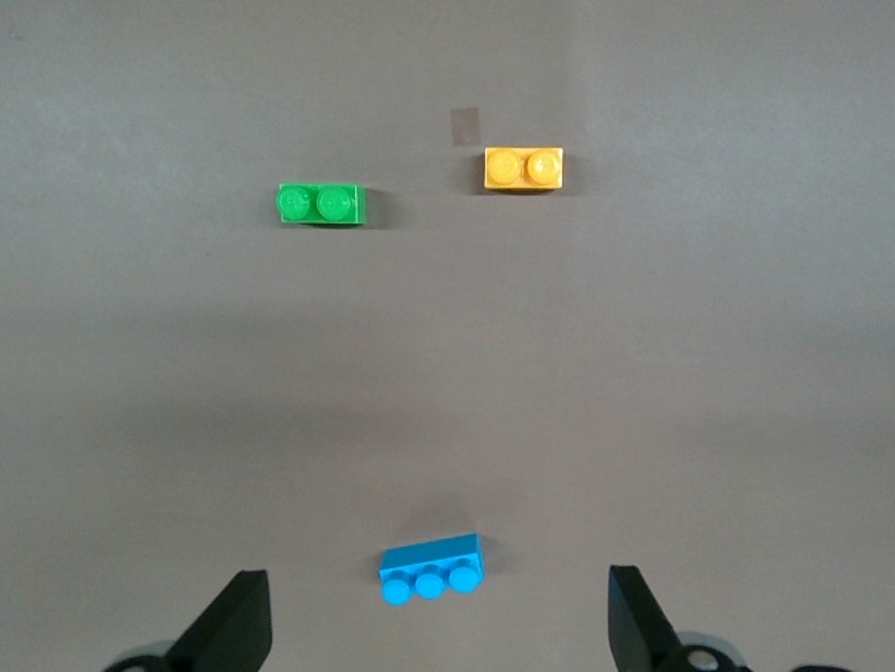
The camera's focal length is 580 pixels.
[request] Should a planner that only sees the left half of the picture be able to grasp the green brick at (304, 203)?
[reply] yes
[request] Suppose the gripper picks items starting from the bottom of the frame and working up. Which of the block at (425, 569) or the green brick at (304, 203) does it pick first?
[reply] the block
